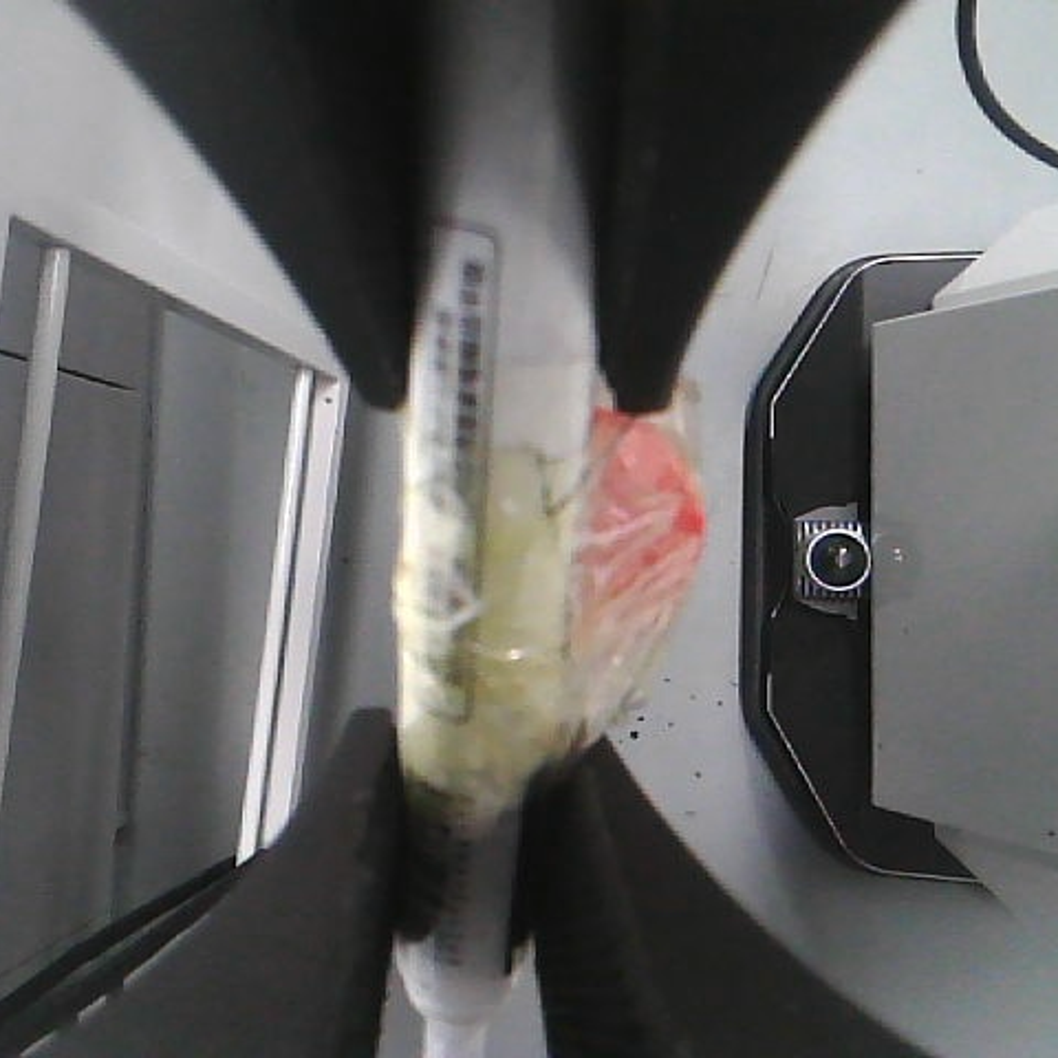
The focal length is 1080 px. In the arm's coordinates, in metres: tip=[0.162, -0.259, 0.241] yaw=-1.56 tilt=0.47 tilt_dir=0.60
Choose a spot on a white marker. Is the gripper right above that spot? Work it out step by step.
White marker: pixel (481, 397)
Spot straight below the gripper: (473, 793)
Error right in the picture ≈ 0.007 m
Error up in the picture ≈ 0.038 m
Picture right, in the arm's axes = (cos(yaw), sin(yaw)) = (cos(-1.56), sin(-1.56)) = (0.011, -1.000)
Picture up, in the arm's axes = (-sin(yaw), cos(yaw)) = (1.000, 0.011)
Move = error right × picture right + error up × picture up = 0.007 × (0.011, -1.000) + 0.038 × (1.000, 0.011) = (0.038, -0.007) m
Target = tip + move = (0.162, -0.259) + (0.038, -0.007) = (0.200, -0.266) m
Length of the move = √(0.038² + (-0.007)²) = 0.039 m
Lined up (within 0.02 m)? 0.039 ≥ 0.02, so no
